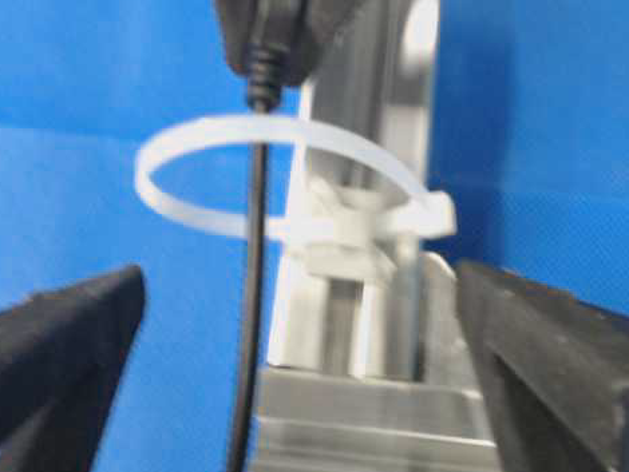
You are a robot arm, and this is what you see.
Please give distance of the surface at (597,3) from the surface at (106,4).
Answer:
It's about 5.2 inches.
How far from the camera would you say the surface at (127,395) is?
Answer:
Looks like 7.9 inches.
Compute the depth of the surface at (106,4) in camera coordinates.
Answer:
Its depth is about 9.3 inches.
Can you tell how far the surface at (127,84) is from the camera?
Answer:
That's 9.0 inches.
